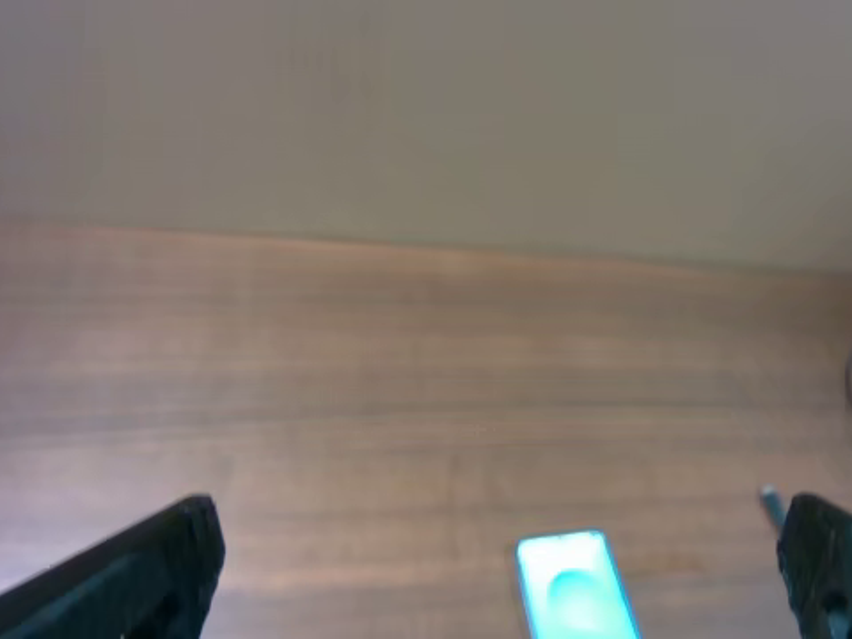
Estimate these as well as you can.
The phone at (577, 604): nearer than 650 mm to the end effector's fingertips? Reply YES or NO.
YES

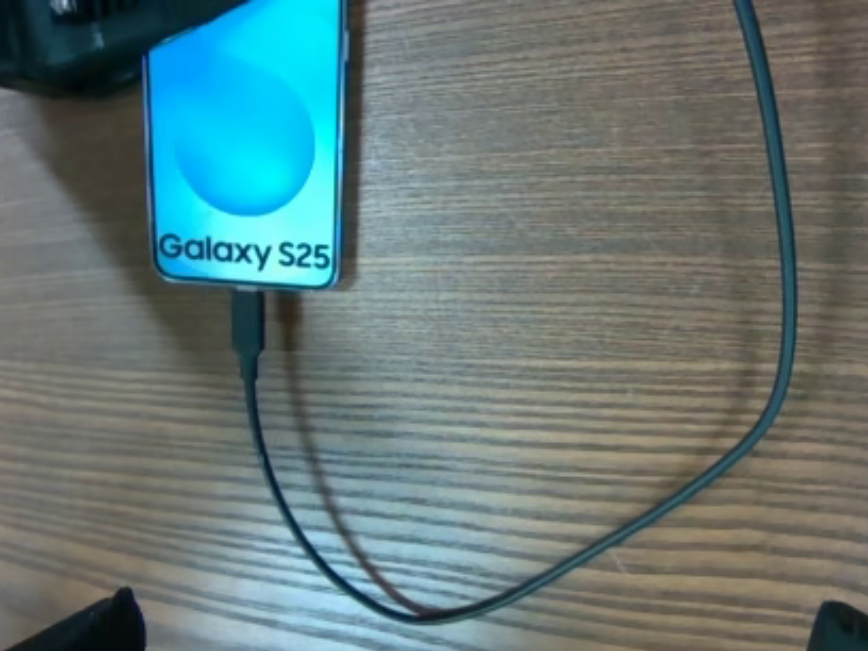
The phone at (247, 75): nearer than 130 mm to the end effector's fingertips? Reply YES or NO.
NO

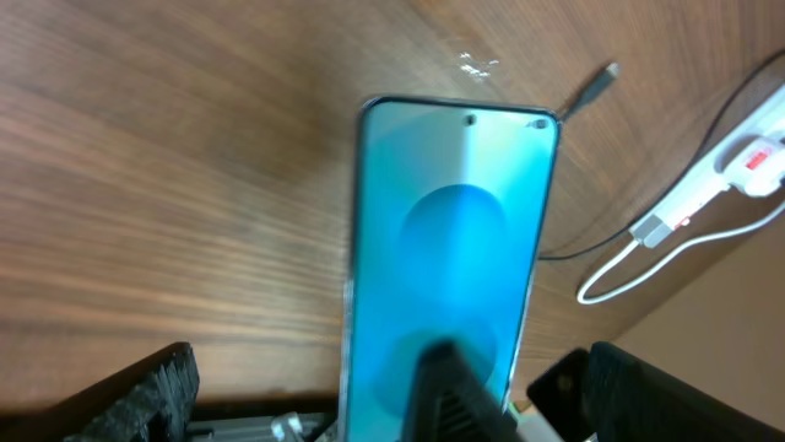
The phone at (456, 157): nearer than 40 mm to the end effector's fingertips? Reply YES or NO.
NO

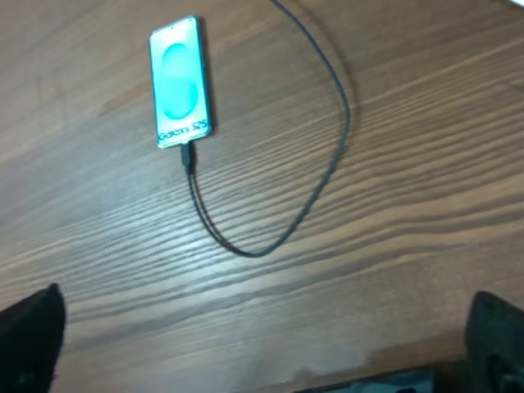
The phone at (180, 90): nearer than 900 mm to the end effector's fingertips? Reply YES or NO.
YES

